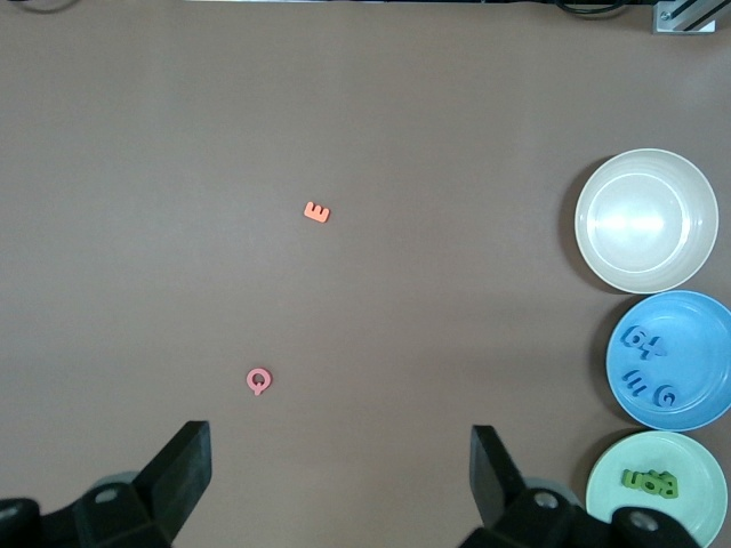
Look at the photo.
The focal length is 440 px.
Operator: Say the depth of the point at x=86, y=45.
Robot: It's roughly 0.612 m from the lens.
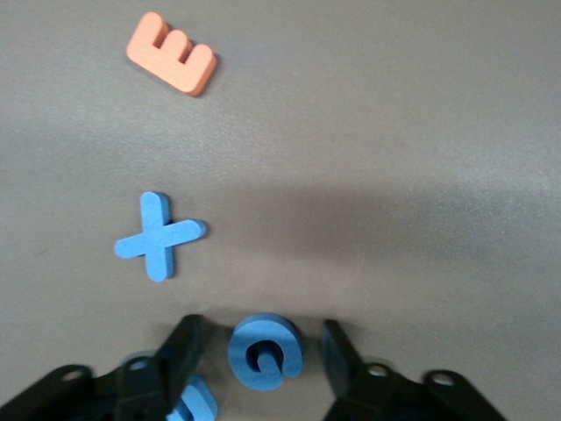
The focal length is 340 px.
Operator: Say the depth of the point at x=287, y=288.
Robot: It's roughly 0.150 m from the lens.
